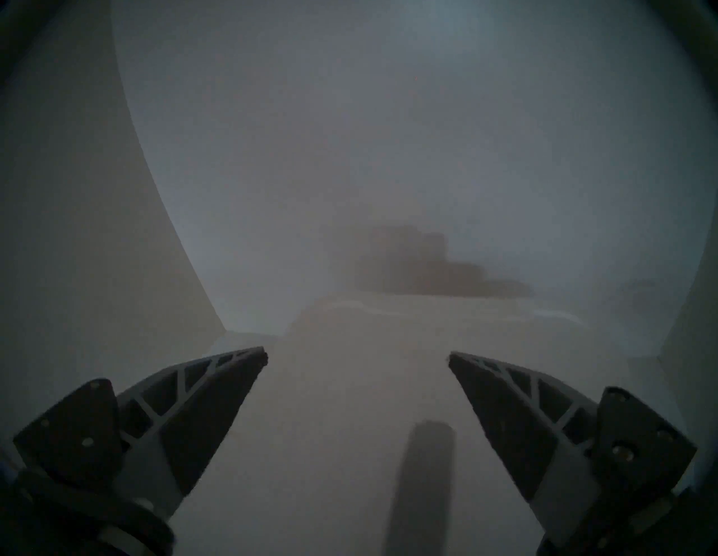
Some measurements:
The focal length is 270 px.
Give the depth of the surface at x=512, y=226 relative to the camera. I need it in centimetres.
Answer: 36.2 centimetres
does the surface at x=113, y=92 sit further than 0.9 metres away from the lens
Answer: No
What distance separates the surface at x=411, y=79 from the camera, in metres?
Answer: 0.295 metres
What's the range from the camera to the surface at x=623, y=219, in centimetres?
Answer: 31.2 centimetres
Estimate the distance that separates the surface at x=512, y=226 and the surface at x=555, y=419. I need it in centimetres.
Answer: 35.3 centimetres
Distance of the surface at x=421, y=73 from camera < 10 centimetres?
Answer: No
